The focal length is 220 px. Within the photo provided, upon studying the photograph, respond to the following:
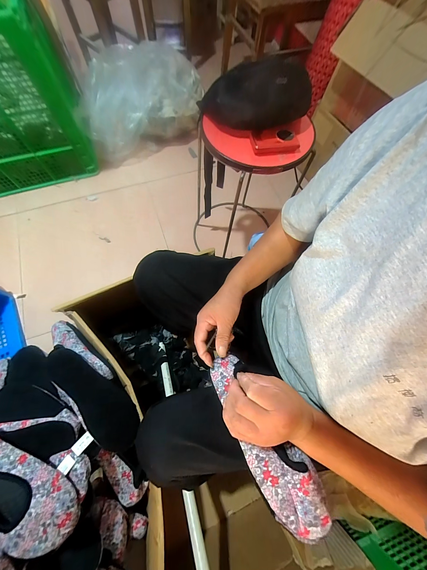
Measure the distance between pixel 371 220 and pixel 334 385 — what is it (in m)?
0.215

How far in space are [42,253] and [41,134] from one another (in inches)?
20.09

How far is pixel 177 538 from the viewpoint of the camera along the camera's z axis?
554 millimetres

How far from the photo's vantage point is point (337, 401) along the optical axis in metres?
0.289

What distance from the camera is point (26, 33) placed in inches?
26.22

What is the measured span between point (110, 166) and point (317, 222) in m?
1.227

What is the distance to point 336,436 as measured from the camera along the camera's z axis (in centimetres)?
29.0

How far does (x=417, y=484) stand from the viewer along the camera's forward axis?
0.829ft

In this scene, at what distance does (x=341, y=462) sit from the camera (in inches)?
11.09

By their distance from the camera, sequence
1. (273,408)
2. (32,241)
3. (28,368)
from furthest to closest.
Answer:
(32,241) > (28,368) > (273,408)

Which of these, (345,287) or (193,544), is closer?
(345,287)

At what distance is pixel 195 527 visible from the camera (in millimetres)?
448

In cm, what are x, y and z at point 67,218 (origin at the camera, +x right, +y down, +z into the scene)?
(-69.8, -31.7, 102.9)

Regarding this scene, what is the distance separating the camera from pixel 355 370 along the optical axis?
0.848 feet

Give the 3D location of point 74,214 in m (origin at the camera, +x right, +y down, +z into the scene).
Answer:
(-0.673, -0.339, 1.043)

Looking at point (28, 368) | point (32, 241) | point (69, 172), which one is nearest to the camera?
point (28, 368)

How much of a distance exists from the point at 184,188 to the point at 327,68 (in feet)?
2.814

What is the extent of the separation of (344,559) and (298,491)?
330 millimetres

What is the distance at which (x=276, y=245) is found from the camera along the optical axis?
0.404 m

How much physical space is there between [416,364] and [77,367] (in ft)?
1.940

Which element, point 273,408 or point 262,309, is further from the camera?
point 262,309

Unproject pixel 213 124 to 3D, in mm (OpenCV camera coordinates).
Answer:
(0, -413, 554)

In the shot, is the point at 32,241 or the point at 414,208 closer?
the point at 414,208
